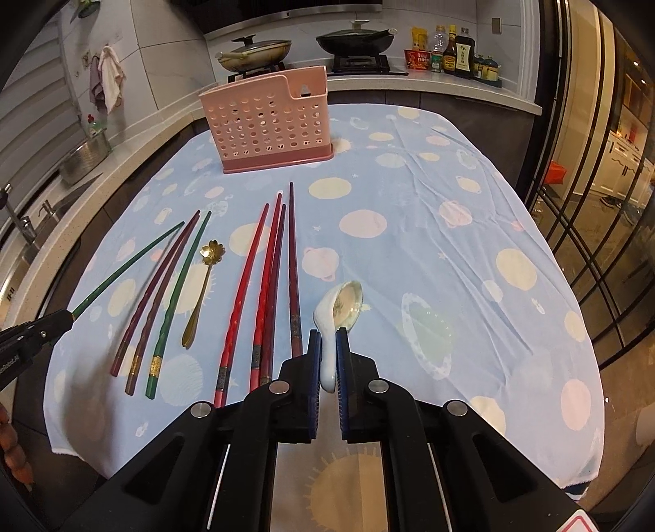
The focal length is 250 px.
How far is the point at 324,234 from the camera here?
25.5 cm

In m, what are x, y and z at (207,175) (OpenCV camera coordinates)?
(-0.212, -0.173, 0.381)

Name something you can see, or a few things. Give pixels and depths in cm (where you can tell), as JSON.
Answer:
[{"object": "holder", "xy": [266, 122], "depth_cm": 30.5}, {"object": "white ceramic spoon", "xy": [342, 310]}]

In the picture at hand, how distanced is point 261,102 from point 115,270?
12.20 inches

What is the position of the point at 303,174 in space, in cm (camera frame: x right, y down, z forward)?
(-3.7, -14.1, 33.6)

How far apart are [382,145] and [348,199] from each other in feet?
0.56

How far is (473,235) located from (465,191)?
0.09 meters

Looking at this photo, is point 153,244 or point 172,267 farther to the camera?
point 153,244

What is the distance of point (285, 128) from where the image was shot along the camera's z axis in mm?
316

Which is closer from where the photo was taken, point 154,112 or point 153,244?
point 153,244

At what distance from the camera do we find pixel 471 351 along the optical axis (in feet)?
0.54

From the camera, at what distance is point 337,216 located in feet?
0.88

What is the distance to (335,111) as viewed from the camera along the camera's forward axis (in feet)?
1.59

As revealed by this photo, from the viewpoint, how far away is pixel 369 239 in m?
0.24

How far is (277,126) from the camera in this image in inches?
12.29

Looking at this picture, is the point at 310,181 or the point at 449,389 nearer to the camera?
the point at 449,389

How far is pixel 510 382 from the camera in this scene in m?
0.14

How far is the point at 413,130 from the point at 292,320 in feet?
1.44
